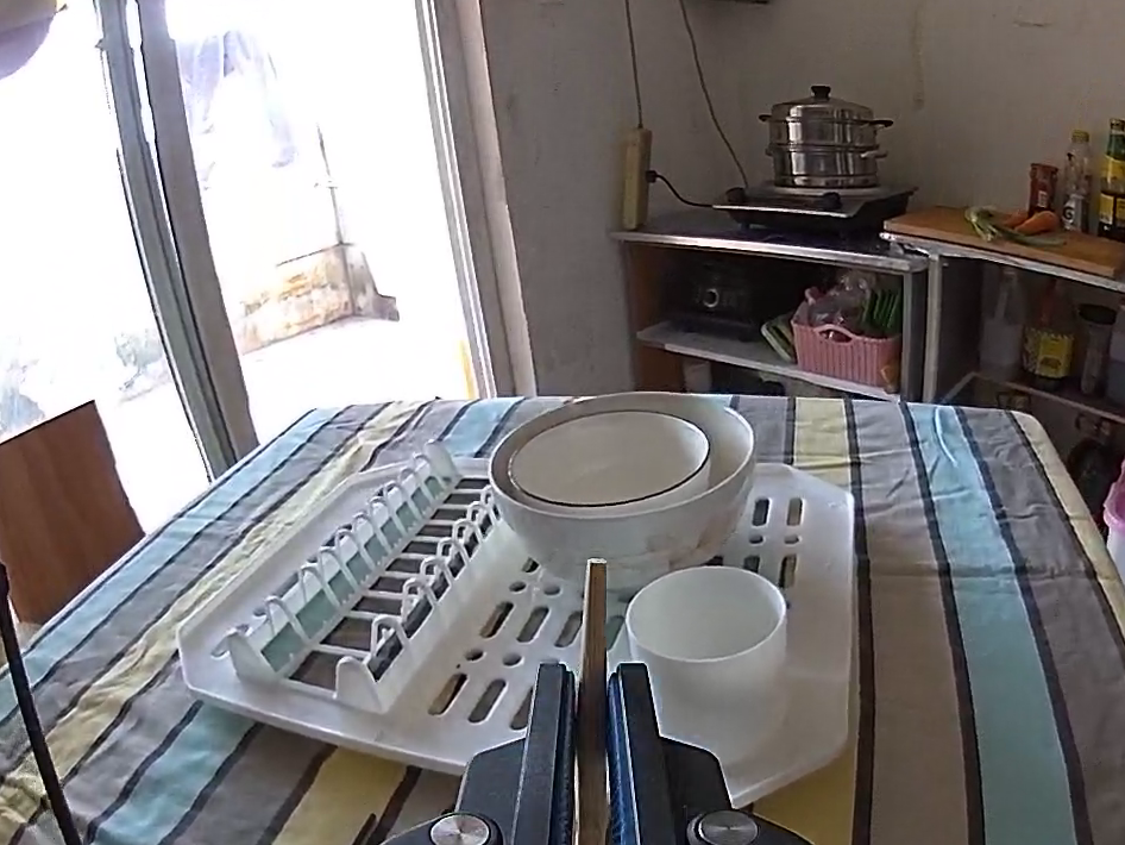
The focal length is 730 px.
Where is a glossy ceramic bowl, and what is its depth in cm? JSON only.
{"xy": [662, 534], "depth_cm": 36.6}
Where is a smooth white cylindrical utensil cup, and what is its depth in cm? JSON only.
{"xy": [703, 631], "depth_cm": 32.1}
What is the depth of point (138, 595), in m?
0.489
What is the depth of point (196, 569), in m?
0.515
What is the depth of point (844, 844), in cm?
26.6
